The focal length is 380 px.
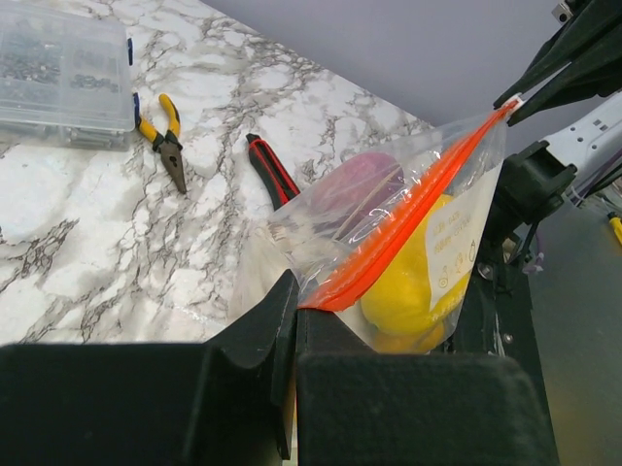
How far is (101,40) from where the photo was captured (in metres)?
0.467

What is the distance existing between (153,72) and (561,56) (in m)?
0.494

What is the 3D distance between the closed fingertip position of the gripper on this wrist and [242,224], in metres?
0.283

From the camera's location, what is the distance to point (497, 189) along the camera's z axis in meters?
0.511

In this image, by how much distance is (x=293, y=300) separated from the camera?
0.111 m

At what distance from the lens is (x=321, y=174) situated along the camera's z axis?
528 mm

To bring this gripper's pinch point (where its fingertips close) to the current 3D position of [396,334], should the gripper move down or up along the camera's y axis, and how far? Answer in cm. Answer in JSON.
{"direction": "down", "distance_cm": 3.9}

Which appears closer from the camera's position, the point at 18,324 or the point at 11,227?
the point at 18,324

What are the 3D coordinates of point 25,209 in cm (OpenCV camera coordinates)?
(-25.8, -2.5, 33.7)

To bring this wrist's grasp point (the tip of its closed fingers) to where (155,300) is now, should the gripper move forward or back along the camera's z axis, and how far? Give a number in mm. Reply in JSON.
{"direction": "forward", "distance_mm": 181}

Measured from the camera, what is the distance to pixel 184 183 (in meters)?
0.420

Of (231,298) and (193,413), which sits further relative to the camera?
(231,298)

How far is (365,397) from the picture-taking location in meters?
0.031

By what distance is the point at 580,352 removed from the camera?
497 millimetres

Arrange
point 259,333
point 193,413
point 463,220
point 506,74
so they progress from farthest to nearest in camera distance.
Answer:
1. point 506,74
2. point 463,220
3. point 259,333
4. point 193,413

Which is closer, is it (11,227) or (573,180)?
(11,227)

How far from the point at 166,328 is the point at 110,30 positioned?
39.9 centimetres

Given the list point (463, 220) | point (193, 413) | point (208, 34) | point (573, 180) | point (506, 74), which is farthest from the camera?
point (506, 74)

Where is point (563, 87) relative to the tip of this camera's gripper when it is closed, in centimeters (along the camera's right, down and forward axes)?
(17.1, -11.8, 10.0)

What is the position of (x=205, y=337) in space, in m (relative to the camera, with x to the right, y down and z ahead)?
(-0.093, 0.086, 0.327)

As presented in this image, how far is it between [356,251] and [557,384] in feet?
1.462

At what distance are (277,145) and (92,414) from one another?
524mm

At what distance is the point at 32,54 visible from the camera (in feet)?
1.375

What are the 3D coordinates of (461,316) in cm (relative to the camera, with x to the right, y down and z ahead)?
(18.0, 9.7, 46.2)

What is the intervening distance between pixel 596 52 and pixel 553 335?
39.0 cm

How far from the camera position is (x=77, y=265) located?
323 millimetres

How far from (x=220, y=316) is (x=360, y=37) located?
61.8cm
